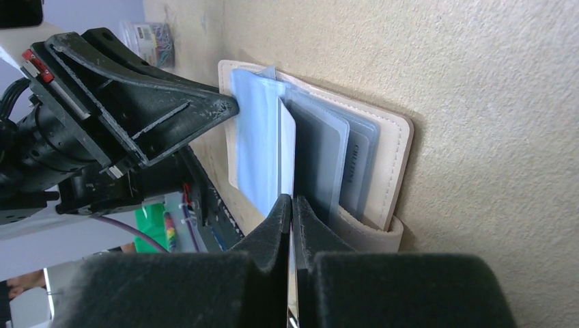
[request] In this picture, how far from the camera is pixel <201, 54> in millimeters? Leave out the unit.
[reply] 291
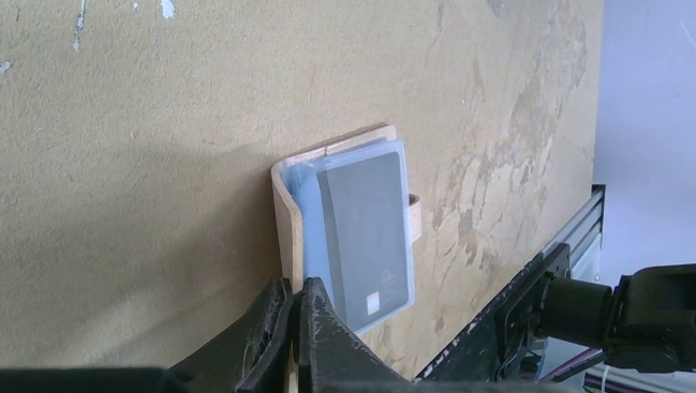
[request] In this picture, how far from the camera is pixel <521, 70> in millimeters? Leave out the unit.
[reply] 405
